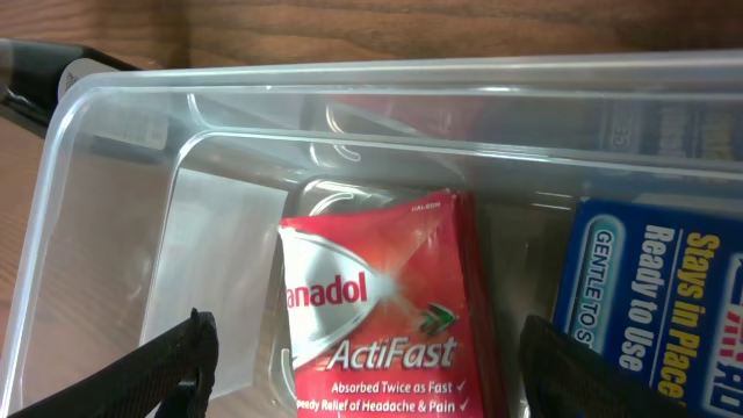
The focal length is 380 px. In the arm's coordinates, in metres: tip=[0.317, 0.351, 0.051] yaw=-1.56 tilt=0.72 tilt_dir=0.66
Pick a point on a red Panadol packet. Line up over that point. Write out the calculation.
Red Panadol packet: at (396, 354)
Where the gripper would land: (402, 330)
Error right in the image ≈ -0.002 m
Error up in the image ≈ -0.007 m
Image right, in the arm's axes = (cos(yaw), sin(yaw)) = (cos(-1.56), sin(-1.56)) = (0.011, -1.000)
Image up, in the arm's axes = (-sin(yaw), cos(yaw)) = (1.000, 0.011)
Move = error right × image right + error up × image up = -0.002 × (0.011, -1.000) + (-0.007) × (1.000, 0.011) = (-0.007, 0.002) m
Goal = tip + move = (0.317, 0.351) + (-0.007, 0.002) = (0.310, 0.353) m
Length of the move = √((-0.007)² + 0.002²) = 0.007 m
Lined up before the move (within 0.02 m)? 0.007 < 0.02, so yes
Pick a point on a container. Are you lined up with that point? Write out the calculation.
Container: at (194, 152)
Where the gripper would land: (402, 330)
Error right in the image ≈ -0.068 m
Error up in the image ≈ 0.058 m
Image right, in the arm's axes = (cos(yaw), sin(yaw)) = (cos(-1.56), sin(-1.56)) = (0.011, -1.000)
Image up, in the arm's axes = (-sin(yaw), cos(yaw)) = (1.000, 0.011)
Move = error right × image right + error up × image up = -0.068 × (0.011, -1.000) + 0.058 × (1.000, 0.011) = (0.057, 0.069) m
Goal = tip + move = (0.317, 0.351) + (0.057, 0.069) = (0.374, 0.420) m
Length of the move = √(0.057² + 0.069²) = 0.089 m
Lined up (within 0.02 m)? 0.089 ≥ 0.02, so no
